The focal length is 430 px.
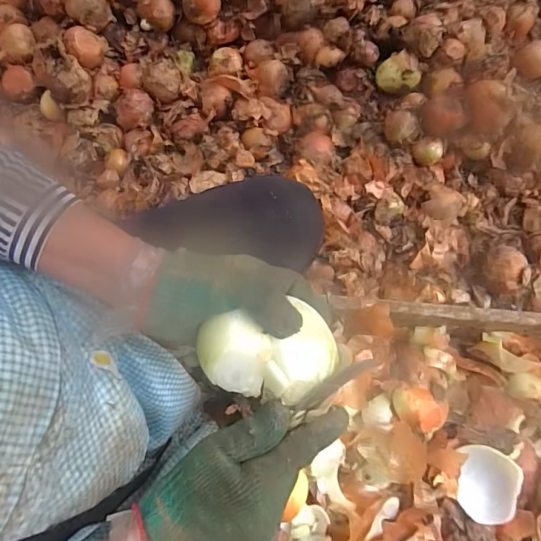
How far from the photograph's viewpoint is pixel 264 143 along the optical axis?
881mm

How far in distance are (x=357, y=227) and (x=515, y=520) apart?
1.521 feet

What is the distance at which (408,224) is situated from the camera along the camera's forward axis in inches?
34.83

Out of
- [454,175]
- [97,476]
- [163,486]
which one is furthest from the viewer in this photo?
[454,175]

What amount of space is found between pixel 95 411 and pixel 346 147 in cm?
72.9

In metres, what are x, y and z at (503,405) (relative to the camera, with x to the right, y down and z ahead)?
(0.269, 0.153, 0.559)

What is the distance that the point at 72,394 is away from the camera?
34.3 cm

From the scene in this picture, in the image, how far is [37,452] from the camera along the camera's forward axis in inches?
12.43

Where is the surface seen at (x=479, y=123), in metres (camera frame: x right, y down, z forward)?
(0.403, -0.291, 0.856)

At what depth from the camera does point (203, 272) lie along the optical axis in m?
0.305

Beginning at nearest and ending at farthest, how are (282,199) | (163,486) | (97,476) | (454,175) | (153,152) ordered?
(163,486) < (97,476) < (282,199) < (153,152) < (454,175)

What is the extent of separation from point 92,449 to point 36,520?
61mm

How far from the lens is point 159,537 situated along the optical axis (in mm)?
292

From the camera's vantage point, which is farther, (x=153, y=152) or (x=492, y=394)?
(x=153, y=152)

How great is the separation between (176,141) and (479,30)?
697 millimetres

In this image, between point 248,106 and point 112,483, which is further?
point 248,106

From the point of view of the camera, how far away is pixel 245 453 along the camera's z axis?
0.308 metres

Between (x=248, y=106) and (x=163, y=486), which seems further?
(x=248, y=106)

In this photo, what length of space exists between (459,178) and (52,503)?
0.897 metres

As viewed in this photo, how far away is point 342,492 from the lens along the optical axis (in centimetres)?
54.6

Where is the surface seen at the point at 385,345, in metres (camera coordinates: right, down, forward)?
(0.144, 0.093, 0.589)

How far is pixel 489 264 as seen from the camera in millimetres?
857

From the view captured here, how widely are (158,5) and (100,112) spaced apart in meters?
0.282
